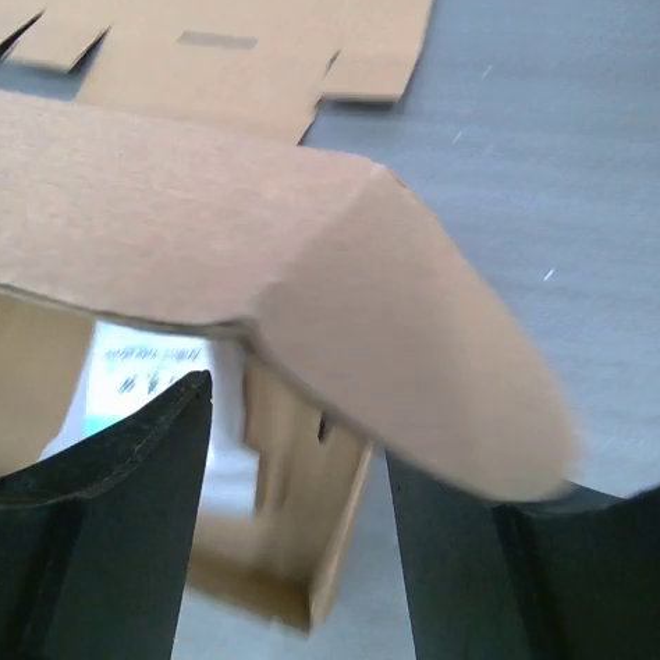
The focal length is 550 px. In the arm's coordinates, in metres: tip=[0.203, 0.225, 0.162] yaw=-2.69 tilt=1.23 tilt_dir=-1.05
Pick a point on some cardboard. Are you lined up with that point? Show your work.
Cardboard: pixel (245, 61)
Going straight down, the gripper lands at: (350, 453)
Gap right in the image ≈ -0.069 m
Gap up in the image ≈ 0.270 m
Image right, in the arm's axes = (cos(yaw), sin(yaw)) = (cos(-2.69), sin(-2.69)) = (-0.900, -0.436)
Image up, in the arm's axes = (-sin(yaw), cos(yaw)) = (0.436, -0.900)
Move = gap right × image right + gap up × image up = -0.069 × (-0.900, -0.436) + 0.270 × (0.436, -0.900) = (0.180, -0.213) m
New position = tip + move = (0.203, 0.225) + (0.180, -0.213) = (0.383, 0.012) m
Distance to move = √(0.180² + (-0.213)²) = 0.279 m
Lined up (within 0.02 m)? 0.279 ≥ 0.02, so no
